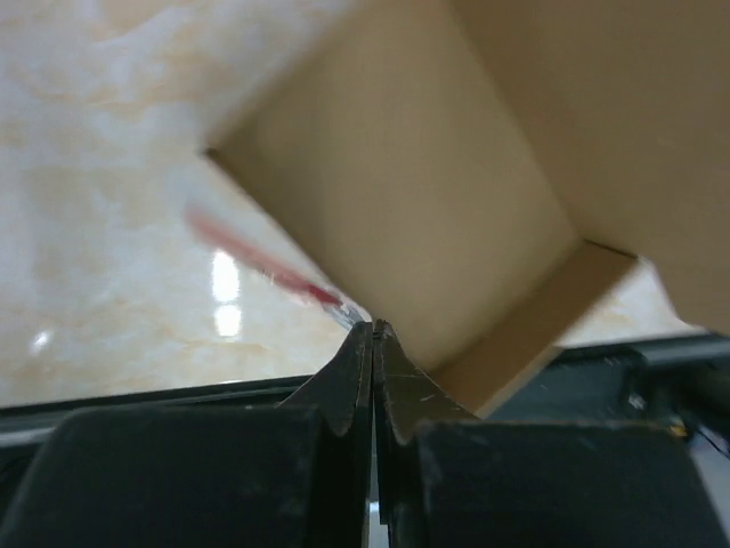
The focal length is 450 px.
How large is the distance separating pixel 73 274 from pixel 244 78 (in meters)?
0.161

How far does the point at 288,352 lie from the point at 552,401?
27.2cm

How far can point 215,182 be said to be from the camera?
28.3cm

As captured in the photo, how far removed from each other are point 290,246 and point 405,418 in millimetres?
251

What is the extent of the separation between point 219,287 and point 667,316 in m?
0.444

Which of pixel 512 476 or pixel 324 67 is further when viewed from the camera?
pixel 324 67

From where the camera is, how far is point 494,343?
368mm

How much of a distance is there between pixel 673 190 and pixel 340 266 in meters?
0.212

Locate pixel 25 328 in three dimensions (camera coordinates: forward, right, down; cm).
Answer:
(27.5, -21.6, 3.3)

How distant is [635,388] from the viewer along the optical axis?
46.9 centimetres

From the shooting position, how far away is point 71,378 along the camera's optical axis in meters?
0.294

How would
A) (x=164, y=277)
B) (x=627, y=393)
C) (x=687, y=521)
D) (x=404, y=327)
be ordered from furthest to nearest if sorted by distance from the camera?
(x=627, y=393), (x=404, y=327), (x=164, y=277), (x=687, y=521)

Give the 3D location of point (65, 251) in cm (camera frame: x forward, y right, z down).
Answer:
(26.9, -18.6, -1.4)

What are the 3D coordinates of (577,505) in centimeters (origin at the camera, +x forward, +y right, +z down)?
(3.0, 1.4, 1.5)

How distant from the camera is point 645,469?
0.101 ft

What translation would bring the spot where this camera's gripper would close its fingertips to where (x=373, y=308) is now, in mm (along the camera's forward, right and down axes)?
(197, 1, 7)

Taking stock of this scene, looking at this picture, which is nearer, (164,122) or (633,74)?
(633,74)

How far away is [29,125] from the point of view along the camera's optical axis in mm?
244

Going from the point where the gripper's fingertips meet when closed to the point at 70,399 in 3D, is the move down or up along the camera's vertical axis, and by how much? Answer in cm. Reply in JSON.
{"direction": "down", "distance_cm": 6.5}

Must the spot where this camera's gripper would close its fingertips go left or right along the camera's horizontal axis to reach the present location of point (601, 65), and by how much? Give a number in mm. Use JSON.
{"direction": "right", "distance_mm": 117}

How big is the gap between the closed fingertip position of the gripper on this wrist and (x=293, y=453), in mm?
116

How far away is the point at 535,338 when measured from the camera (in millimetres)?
342

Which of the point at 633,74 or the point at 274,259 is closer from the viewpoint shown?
the point at 633,74

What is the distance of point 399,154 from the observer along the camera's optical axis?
1.029 ft

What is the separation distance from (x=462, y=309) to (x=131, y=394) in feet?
0.842

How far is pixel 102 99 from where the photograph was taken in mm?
250

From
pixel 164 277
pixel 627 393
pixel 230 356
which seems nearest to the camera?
pixel 164 277
